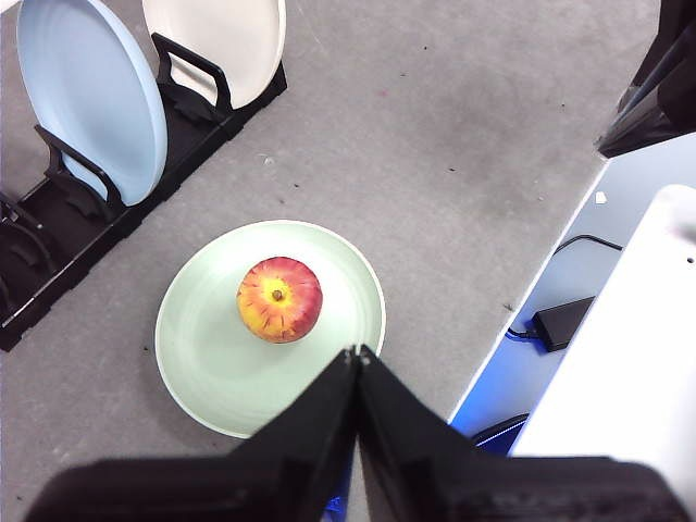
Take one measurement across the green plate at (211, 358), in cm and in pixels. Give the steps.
Physical size ≈ 20.2 cm
Edges: (163, 382), (361, 254)
Size in the image = √((361 - 163)² + (382 - 254)²) = 236 px
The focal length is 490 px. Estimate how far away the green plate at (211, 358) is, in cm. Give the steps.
Distance from the camera = focal length × physical size / size in the image = 490 × 20.2 / 236 = 41.9 cm
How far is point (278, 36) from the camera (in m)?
0.49
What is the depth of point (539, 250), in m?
0.48
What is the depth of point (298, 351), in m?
0.44
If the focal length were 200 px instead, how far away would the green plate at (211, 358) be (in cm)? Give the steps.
Distance from the camera = focal length × physical size / size in the image = 200 × 20.2 / 236 = 17.1 cm
